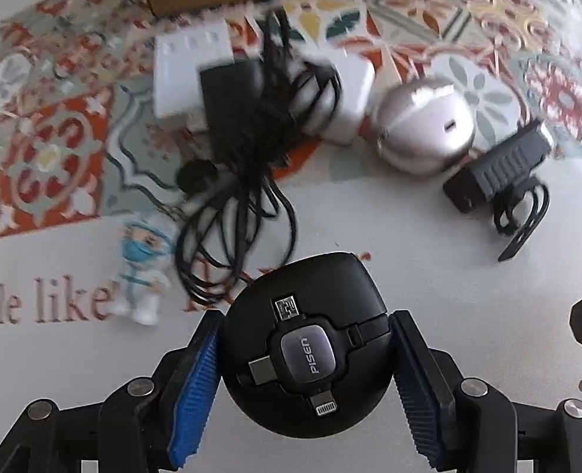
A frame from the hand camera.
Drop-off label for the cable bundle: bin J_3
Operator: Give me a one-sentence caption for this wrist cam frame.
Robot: A gripper reaches for a round black PISEN gadget on a patterned surface, with a bundle of black cable and other small items behind it.
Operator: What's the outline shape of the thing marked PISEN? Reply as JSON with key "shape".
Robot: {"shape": "round"}
Operator: Depth estimate for the point at pixel (x=429, y=240), please. Reply in plain English.
Robot: About 17.4 centimeters from the camera.
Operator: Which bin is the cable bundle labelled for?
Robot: Bin J_3
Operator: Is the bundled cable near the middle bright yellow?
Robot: No, the bundled cable is black.
